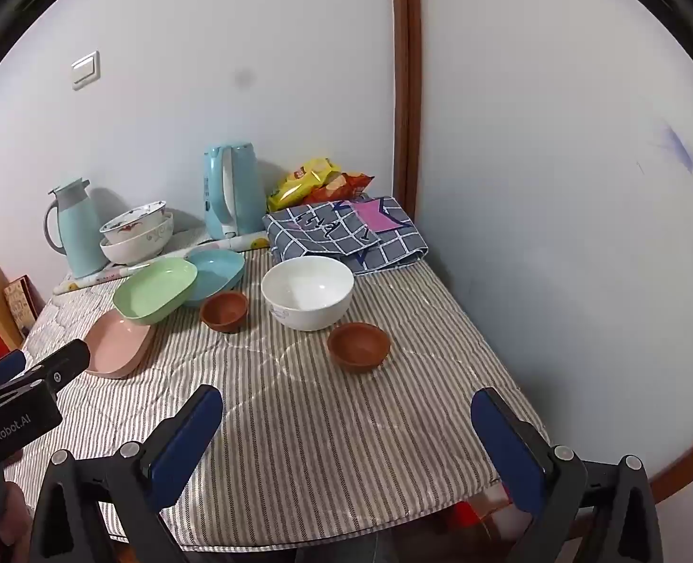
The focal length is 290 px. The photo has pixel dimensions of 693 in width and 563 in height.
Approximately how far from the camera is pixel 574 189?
11.33 inches

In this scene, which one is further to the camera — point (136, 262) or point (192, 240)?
point (192, 240)

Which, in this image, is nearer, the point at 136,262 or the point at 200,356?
the point at 200,356

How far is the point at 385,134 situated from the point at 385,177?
125 mm

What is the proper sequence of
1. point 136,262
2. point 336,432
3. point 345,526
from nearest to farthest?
1. point 345,526
2. point 336,432
3. point 136,262

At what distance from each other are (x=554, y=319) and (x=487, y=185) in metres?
0.266

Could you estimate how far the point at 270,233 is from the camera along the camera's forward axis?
0.519 metres

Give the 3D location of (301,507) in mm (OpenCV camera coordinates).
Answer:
(-42, 203, 205)

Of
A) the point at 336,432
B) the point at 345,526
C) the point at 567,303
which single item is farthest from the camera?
the point at 567,303

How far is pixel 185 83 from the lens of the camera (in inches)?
19.36

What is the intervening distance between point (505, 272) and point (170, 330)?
0.571 m

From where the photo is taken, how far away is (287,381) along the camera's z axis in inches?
12.67

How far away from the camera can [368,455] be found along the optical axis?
9.78 inches

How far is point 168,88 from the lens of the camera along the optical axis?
1.586ft

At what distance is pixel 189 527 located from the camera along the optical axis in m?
0.171

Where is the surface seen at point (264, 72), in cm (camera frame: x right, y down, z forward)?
(-19.1, -49.6, 54.0)

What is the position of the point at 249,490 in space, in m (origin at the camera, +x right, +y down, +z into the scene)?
(-0.094, 0.196, 0.214)

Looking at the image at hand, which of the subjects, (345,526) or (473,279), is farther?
(473,279)

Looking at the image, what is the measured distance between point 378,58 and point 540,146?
1.598 ft

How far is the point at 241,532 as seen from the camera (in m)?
0.177

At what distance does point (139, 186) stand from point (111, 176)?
0.307ft

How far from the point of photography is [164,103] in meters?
0.500

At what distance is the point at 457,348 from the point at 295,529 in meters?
0.292
